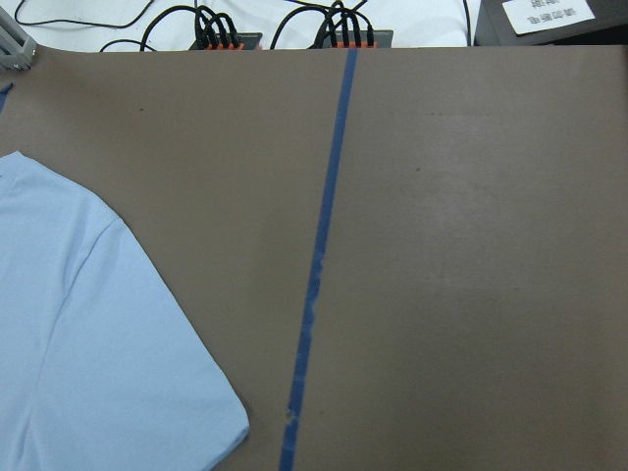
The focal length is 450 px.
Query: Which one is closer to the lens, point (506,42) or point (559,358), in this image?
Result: point (559,358)
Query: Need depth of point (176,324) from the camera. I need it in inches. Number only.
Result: 15.1
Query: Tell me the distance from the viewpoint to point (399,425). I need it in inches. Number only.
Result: 12.7
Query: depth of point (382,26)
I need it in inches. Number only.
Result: 23.7
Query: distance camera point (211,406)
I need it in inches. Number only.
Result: 13.8
